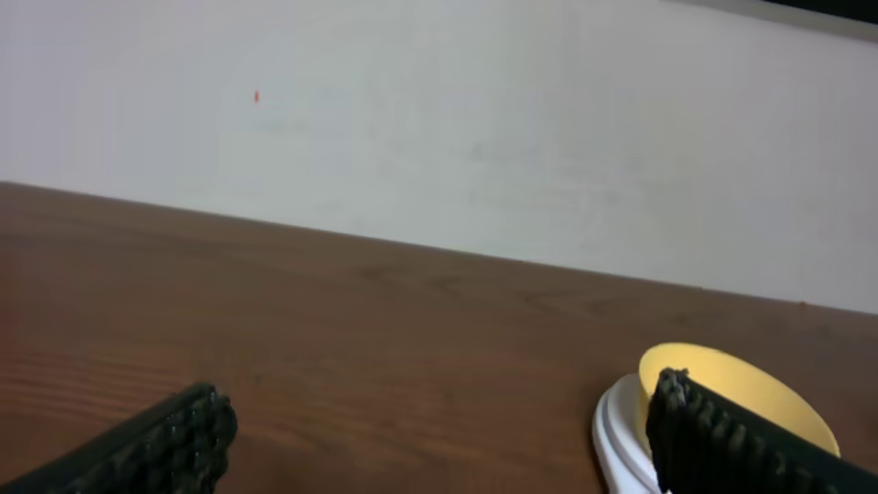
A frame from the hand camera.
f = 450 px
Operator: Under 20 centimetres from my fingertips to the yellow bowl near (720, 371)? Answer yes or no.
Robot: no
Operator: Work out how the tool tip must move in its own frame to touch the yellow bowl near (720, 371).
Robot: 21.7 centimetres right; 16.5 centimetres down; 19.7 centimetres forward
